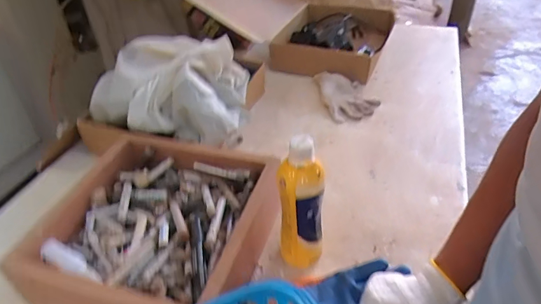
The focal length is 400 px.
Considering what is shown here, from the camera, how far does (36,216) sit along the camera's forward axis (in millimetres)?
709

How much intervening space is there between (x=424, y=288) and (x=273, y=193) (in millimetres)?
243

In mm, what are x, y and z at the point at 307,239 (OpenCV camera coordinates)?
(52, 123, 559)

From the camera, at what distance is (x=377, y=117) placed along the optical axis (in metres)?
0.87

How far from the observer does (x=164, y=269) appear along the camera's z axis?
52.3 cm

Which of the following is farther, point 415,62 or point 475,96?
point 475,96

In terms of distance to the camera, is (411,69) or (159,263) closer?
(159,263)

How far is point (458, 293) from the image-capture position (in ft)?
1.52

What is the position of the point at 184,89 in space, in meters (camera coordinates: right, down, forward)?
(-0.154, -0.112, 0.712)

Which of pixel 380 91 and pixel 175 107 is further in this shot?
pixel 380 91

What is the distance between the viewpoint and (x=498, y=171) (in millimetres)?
481

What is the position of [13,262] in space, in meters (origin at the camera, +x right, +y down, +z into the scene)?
(-0.328, 0.142, 0.504)

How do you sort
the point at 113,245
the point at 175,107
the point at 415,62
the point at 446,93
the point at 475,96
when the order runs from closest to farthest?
1. the point at 113,245
2. the point at 175,107
3. the point at 446,93
4. the point at 415,62
5. the point at 475,96

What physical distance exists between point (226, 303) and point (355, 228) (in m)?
0.29

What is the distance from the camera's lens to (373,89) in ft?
3.14

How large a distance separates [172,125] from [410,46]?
70.4cm

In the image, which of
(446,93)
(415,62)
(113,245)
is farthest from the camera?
(415,62)

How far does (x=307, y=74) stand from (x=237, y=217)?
518 mm

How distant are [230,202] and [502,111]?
2015 millimetres

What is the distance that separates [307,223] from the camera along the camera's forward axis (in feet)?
1.78

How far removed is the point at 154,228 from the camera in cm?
57.8

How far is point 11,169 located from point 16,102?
11.52 inches

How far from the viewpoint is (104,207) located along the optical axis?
62.8cm
